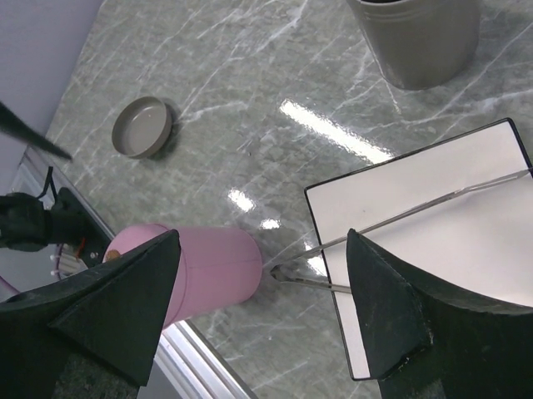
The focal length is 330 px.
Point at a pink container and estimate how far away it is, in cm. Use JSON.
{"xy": [221, 263], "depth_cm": 35.5}
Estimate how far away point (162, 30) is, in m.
0.57
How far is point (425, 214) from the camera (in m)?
0.33
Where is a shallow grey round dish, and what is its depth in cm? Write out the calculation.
Position in the image: (143, 126)
Opposite edges: (128, 156), (157, 98)
Apparent size = sqrt((157 - 128)^2 + (156 - 98)^2) = 65 px
Actual size ≈ 11.3 cm
Depth = focal length * actual size / apparent size = 330 * 11.3 / 65 = 57.4 cm
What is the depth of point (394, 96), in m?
0.37
